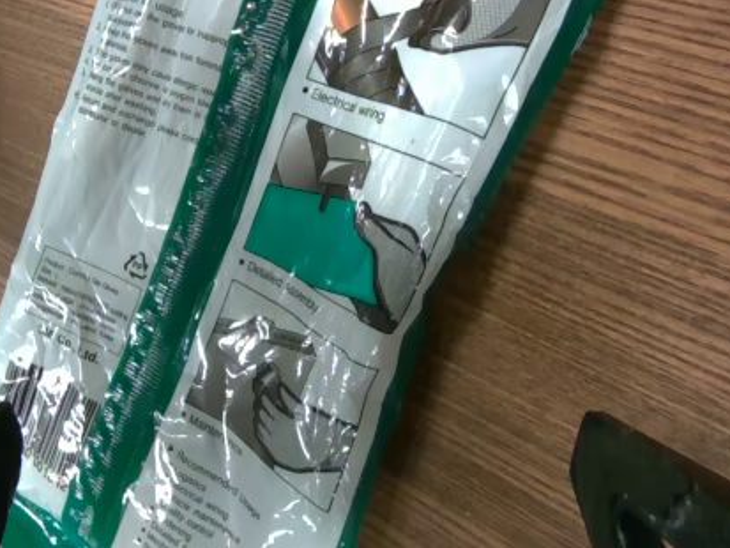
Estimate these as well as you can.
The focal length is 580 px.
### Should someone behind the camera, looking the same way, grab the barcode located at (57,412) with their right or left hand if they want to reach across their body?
Right

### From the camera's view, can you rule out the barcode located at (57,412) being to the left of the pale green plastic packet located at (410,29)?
No

